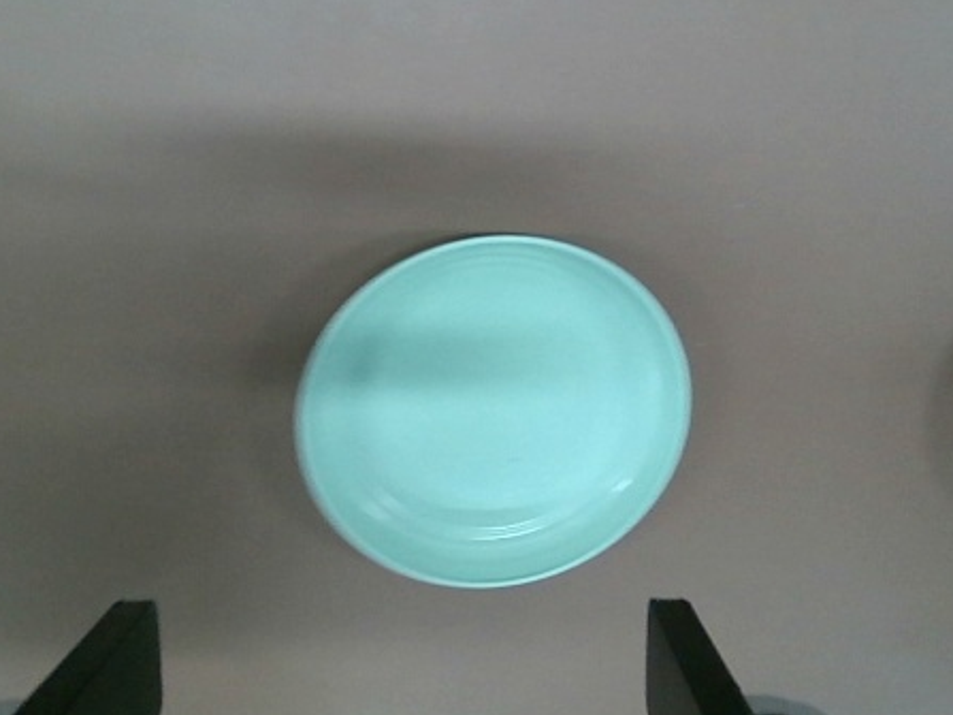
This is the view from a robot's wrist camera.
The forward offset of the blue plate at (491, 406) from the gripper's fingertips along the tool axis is 27.6 centimeters.
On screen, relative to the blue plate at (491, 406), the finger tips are lower.
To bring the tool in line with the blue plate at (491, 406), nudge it right.
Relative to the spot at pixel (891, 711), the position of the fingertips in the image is higher.
